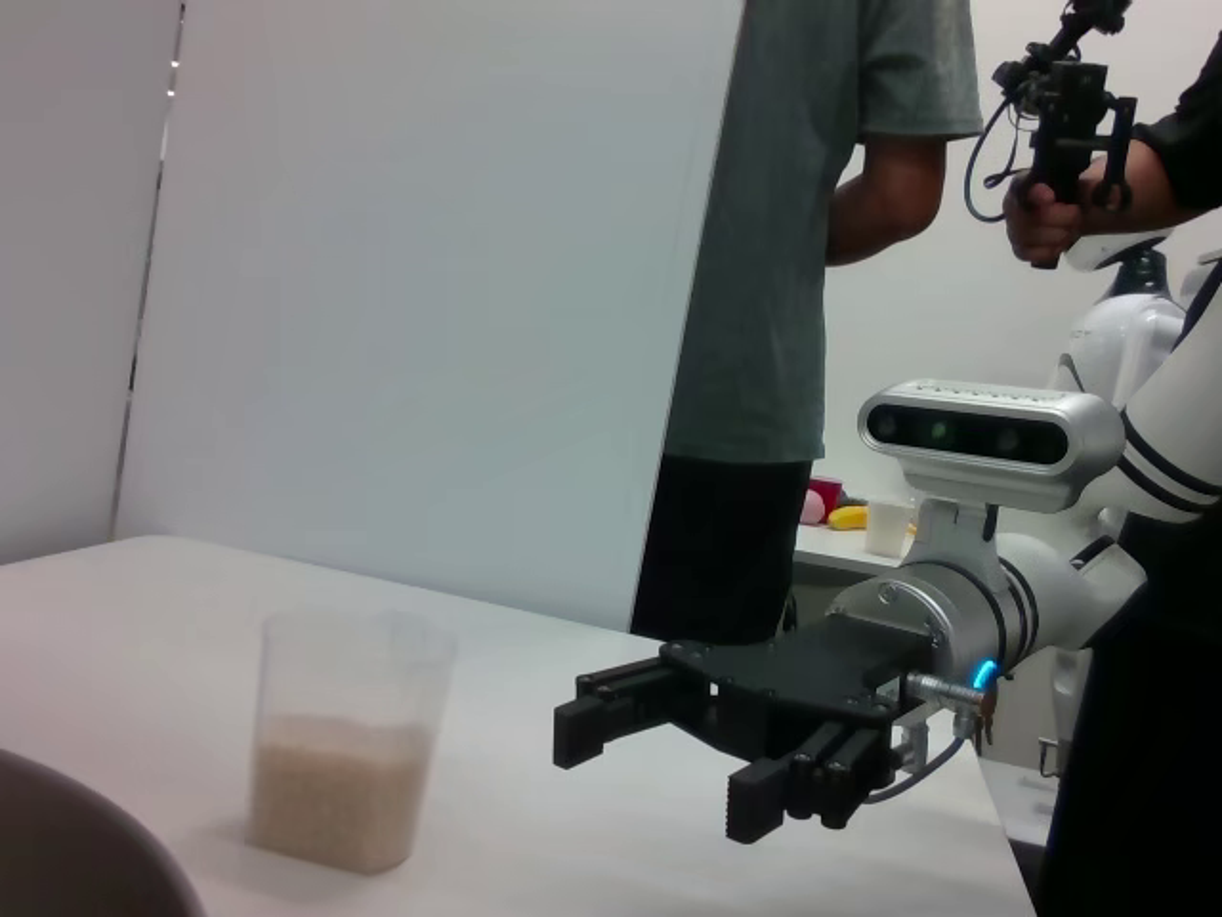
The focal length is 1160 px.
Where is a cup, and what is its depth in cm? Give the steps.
Position in the image: (348, 734)
Edges: (255, 732), (432, 748)
Size in pixels = √((432 − 255)² + (748 − 732)²) = 178 px
Physical size ≈ 6.2 cm
Depth = focal length × physical size ÷ size in pixels = 1160 × 6.2 ÷ 178 = 40.4 cm
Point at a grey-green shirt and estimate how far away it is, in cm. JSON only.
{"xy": [812, 287], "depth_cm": 94.0}
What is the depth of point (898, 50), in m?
0.87
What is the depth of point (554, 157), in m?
0.80
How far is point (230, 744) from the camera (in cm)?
50.0
